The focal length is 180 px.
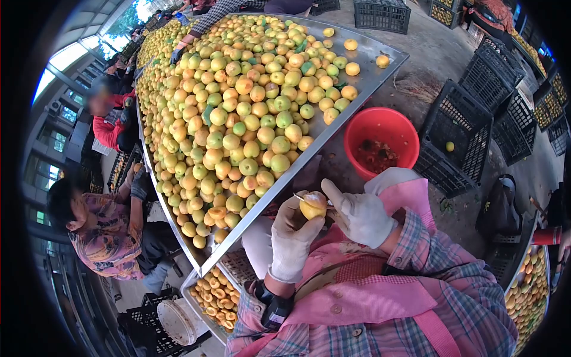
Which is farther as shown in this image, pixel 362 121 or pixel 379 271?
pixel 362 121

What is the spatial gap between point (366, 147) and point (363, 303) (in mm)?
794

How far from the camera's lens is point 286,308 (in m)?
0.23

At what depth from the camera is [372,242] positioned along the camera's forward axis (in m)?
0.29

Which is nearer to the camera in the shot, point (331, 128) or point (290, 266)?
point (290, 266)

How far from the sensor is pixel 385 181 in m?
0.45

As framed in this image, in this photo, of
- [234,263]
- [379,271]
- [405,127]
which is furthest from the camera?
[234,263]

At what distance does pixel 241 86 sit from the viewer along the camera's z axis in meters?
0.44

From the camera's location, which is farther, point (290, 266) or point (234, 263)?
point (234, 263)

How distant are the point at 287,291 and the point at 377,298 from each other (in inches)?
6.01

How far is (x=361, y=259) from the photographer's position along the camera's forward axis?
0.35m

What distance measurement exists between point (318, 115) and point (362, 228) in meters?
0.38

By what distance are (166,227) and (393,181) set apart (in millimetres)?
867

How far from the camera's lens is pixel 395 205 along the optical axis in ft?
1.26

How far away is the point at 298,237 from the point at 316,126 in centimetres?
37.2

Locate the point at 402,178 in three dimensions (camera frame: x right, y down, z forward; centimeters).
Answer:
(24.2, -0.4, 38.6)

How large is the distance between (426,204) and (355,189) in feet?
1.54

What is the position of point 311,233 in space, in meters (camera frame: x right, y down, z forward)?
(0.017, 0.079, 0.264)

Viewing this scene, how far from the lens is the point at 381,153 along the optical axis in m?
0.85

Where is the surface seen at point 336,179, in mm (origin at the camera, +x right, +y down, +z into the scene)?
(176, -4, 869)

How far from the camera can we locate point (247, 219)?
0.45 meters

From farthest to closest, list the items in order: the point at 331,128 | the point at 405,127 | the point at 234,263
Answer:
1. the point at 234,263
2. the point at 405,127
3. the point at 331,128

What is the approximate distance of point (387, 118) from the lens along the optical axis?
2.178 feet
